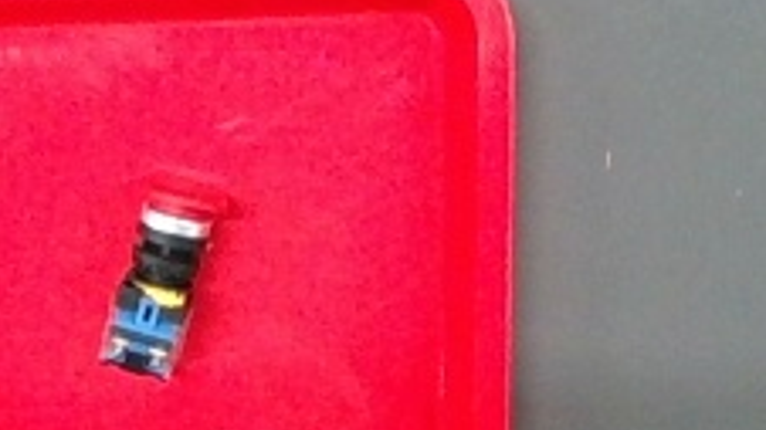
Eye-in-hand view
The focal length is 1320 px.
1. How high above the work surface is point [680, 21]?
Measured up from the work surface, point [680, 21] is at 0.000 m.
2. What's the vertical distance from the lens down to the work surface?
The camera is 0.547 m above the work surface.
